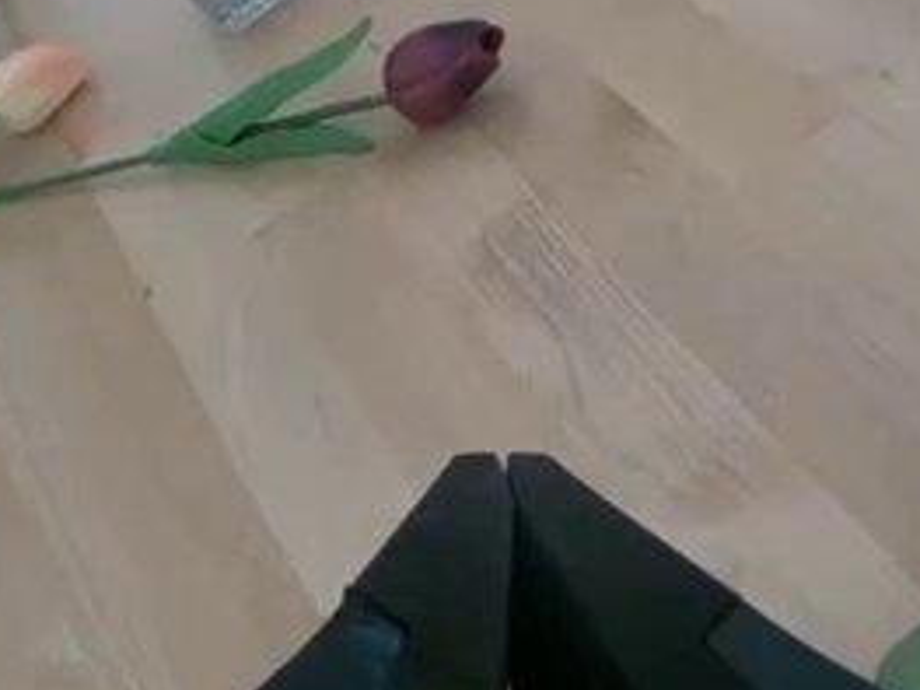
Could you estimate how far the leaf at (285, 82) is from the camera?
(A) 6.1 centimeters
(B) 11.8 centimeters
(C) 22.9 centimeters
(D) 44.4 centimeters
D
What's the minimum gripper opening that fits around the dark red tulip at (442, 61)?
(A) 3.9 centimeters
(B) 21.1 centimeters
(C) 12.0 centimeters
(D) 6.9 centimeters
A
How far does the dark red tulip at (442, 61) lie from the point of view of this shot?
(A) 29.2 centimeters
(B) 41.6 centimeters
B
